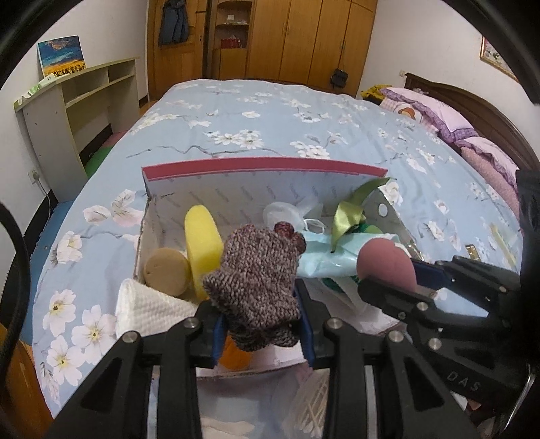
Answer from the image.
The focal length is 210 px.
Question: Which is farther away in this picture, point 161,80 or point 132,180?
Answer: Point 161,80

Question: Is point 284,247 set back farther from the camera than point 280,217?
Answer: No

Question: What's the 3D distance point 96,182 to point 107,264, in centimetres?
Answer: Approx. 21.0 cm

Question: I want to know how far point 96,182 is from the camera. Give it in centimetres.
Answer: Approx. 28.4 cm

Question: Does point 107,264 appear closer to the camera than point 365,157 in this picture?
Answer: Yes

